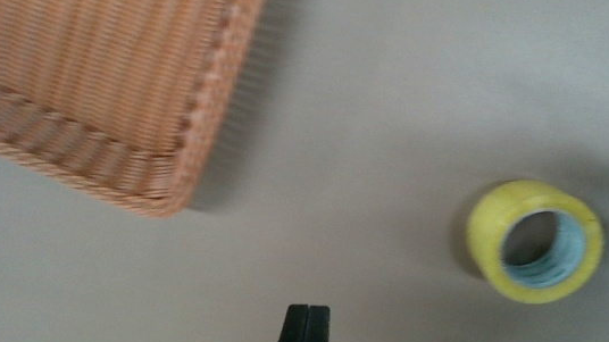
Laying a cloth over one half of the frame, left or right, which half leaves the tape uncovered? left
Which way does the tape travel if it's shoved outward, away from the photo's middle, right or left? right
